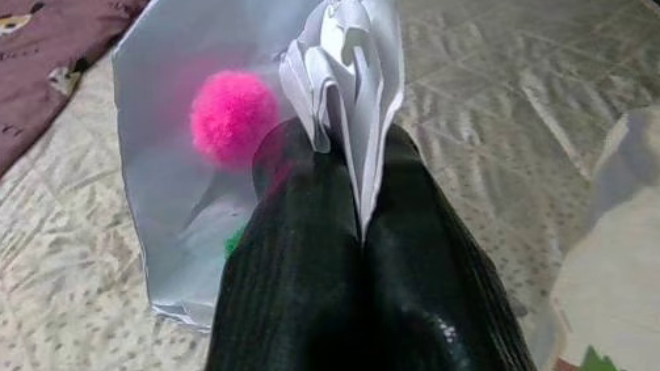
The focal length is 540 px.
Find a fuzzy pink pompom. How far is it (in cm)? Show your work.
Pixel: (234, 117)
Edges: (205, 156), (257, 76)
Size in the image = √((257 − 205)² + (156 − 76)²) = 95 px
Real size ≈ 2.0 cm
Depth = focal length × real size / size in the image = 540 × 2.0 / 95 = 11.4 cm
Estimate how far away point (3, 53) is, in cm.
101.2
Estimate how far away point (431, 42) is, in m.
0.975
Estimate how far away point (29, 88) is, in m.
0.890
